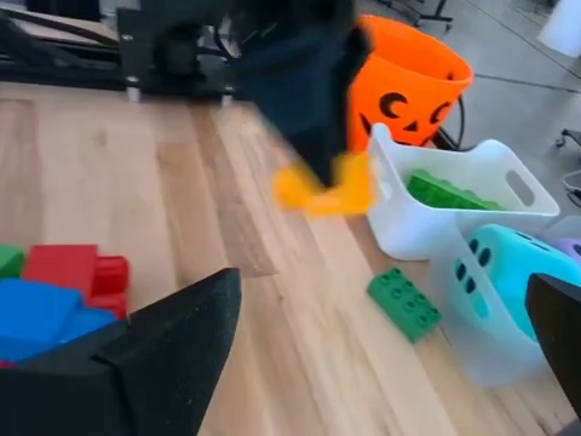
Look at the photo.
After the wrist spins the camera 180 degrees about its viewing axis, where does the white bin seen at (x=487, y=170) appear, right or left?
left

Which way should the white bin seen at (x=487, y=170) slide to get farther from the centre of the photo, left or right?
right

